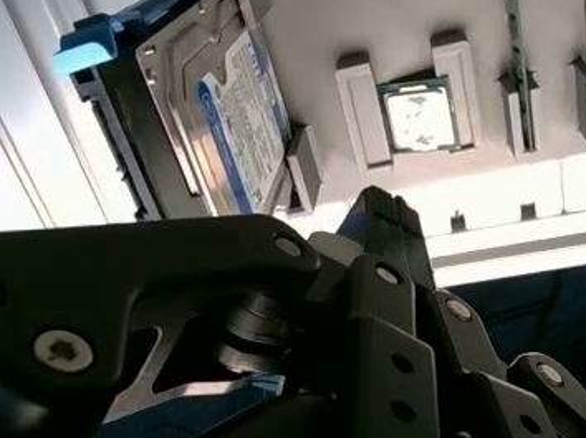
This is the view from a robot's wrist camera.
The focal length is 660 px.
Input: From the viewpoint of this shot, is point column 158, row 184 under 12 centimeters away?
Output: no
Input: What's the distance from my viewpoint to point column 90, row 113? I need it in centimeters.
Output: 37.1
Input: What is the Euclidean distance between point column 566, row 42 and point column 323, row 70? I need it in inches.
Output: 4.7
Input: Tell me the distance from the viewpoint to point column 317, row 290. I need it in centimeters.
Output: 11.4
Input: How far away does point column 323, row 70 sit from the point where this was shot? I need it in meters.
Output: 0.335
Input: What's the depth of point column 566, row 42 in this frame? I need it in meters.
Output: 0.314
